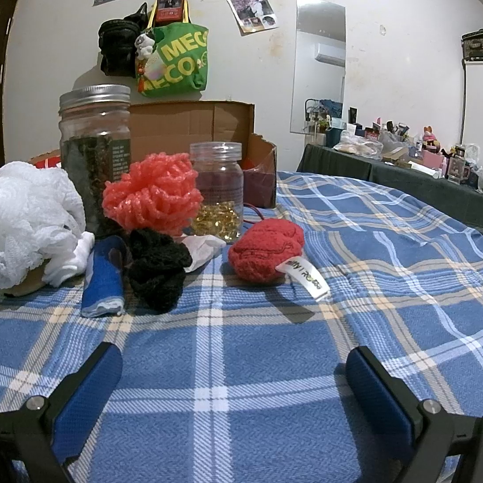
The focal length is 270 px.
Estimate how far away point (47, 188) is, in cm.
12.5
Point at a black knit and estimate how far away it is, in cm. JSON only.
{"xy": [156, 269], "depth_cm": 12.8}
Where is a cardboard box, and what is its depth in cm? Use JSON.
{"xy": [198, 123], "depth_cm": 46.9}
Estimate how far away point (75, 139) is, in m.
0.148
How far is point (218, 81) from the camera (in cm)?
111.5
